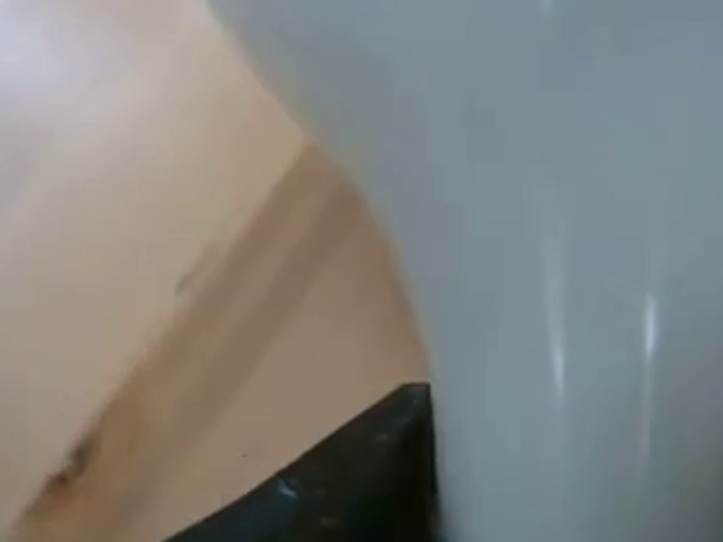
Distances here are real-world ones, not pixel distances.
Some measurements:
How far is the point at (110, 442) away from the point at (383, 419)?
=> 53 mm
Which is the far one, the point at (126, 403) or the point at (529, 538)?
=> The point at (126, 403)
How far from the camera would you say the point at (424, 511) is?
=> 86 mm
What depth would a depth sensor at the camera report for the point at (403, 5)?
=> 131 mm
